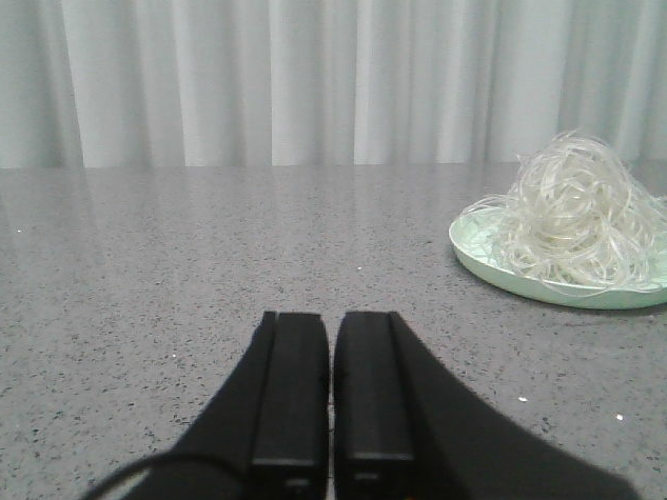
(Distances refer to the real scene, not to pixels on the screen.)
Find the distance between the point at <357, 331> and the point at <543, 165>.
Just about 0.329 metres.

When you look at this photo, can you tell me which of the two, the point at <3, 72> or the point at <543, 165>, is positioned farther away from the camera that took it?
The more distant is the point at <3, 72>.

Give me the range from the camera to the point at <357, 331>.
Around 0.111 metres.

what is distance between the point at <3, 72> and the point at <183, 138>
About 0.261 metres apart.

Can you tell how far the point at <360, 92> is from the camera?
Estimated at 0.750 metres.

